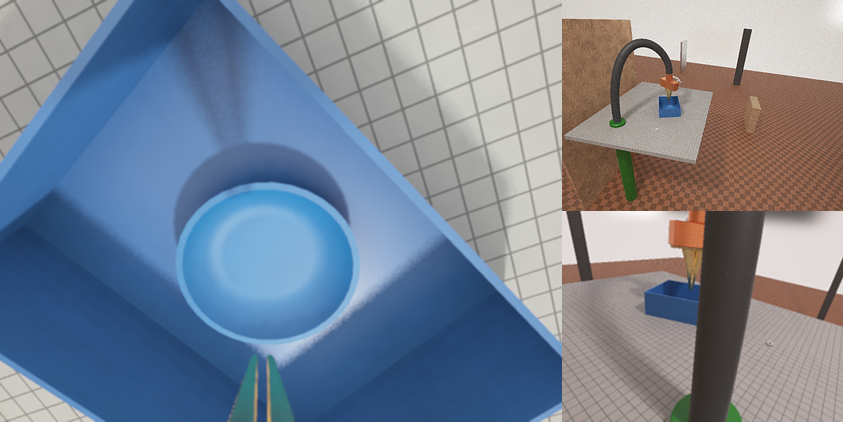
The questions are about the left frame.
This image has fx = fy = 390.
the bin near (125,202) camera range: 0.187 m
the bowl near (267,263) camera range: 0.195 m
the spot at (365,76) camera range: 0.170 m
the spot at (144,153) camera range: 0.179 m
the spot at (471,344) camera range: 0.194 m
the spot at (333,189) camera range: 0.185 m
